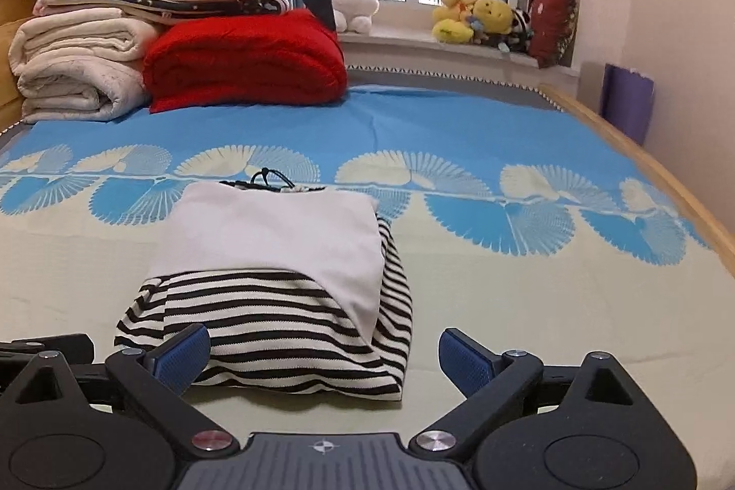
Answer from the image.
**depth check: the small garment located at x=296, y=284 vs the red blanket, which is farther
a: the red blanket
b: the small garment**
a

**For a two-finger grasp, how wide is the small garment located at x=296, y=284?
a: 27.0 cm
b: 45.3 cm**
a

